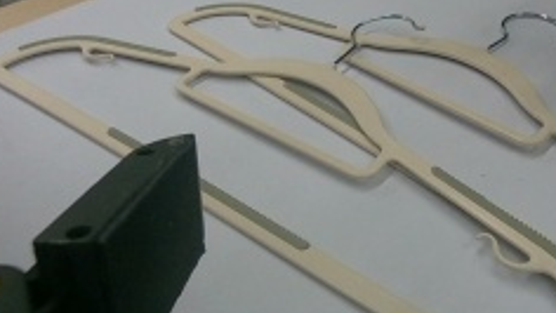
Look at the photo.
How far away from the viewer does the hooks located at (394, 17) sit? ~39.1 cm
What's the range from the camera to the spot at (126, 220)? ~7.5 cm
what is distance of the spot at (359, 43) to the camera ~36.5 cm
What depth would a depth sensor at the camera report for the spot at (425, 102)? ~31.3 cm
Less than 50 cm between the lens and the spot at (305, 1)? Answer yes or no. yes
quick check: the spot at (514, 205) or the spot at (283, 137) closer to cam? the spot at (514, 205)
